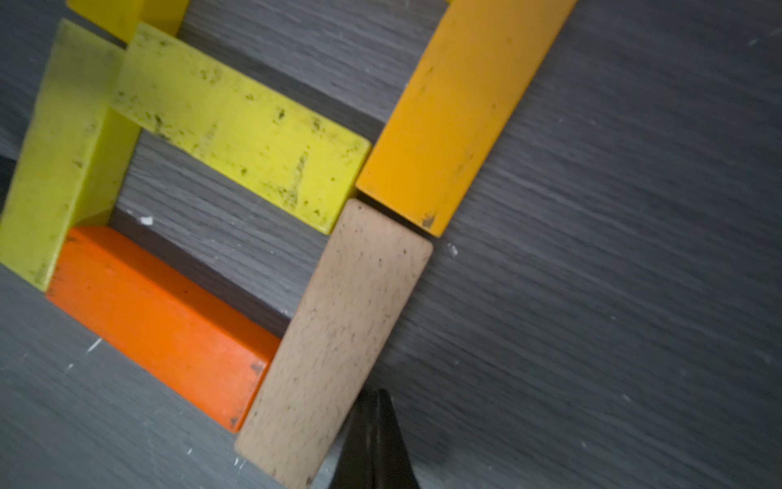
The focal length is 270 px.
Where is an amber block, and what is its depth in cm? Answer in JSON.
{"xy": [448, 114], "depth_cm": 7.6}
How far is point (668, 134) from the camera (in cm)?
8.0
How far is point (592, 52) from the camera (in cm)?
8.2
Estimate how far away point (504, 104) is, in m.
0.073
